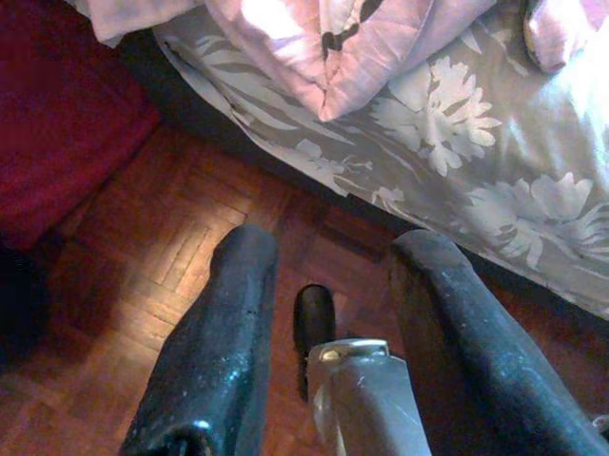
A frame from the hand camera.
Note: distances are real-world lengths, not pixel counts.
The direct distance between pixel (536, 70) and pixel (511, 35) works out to 1.3 in.
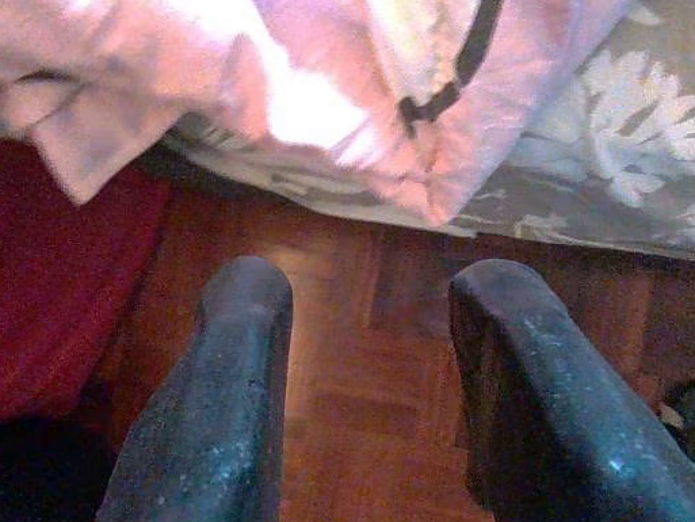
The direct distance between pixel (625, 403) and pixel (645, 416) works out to 0.1 in.
